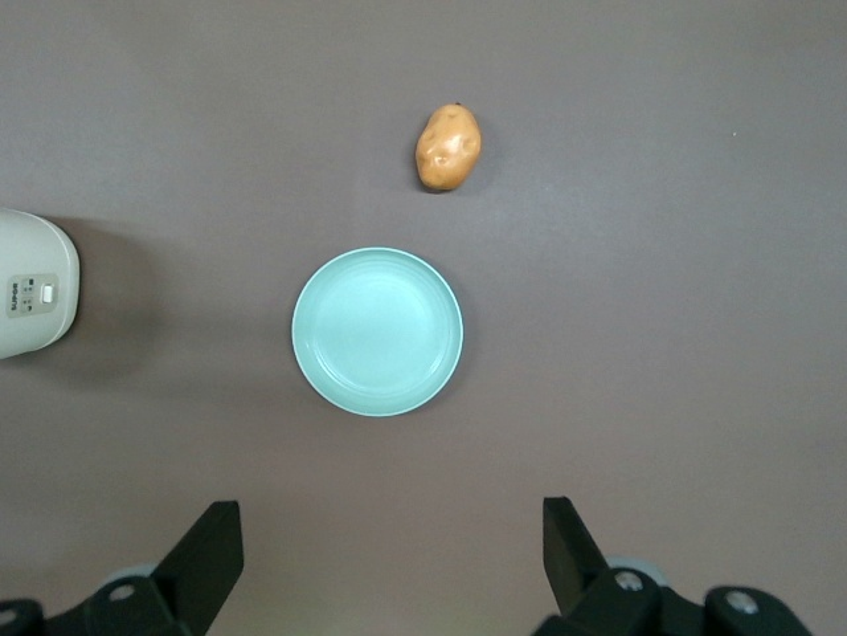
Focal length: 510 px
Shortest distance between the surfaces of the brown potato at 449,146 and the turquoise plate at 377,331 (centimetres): 7.6
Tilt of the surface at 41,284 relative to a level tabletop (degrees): 88
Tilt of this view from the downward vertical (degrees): 7
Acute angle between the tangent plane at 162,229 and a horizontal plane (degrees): 0
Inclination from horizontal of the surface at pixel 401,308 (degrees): 1
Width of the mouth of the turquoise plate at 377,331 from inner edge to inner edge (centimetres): 18.4
